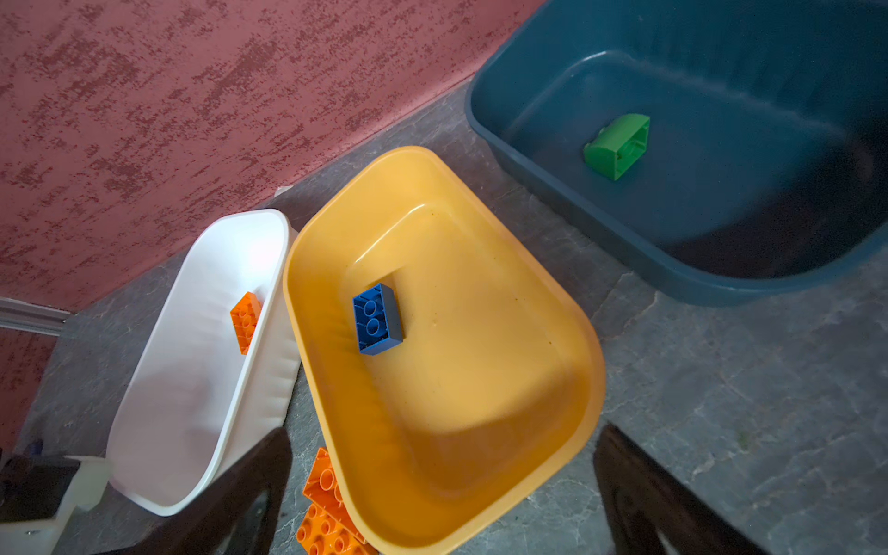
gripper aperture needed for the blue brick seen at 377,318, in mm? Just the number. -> 39
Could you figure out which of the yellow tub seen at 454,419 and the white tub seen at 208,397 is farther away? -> white tub
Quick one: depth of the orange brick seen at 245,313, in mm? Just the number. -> 355
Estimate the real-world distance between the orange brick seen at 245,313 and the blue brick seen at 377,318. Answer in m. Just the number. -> 0.191
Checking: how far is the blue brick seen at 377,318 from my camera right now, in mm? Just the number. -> 266
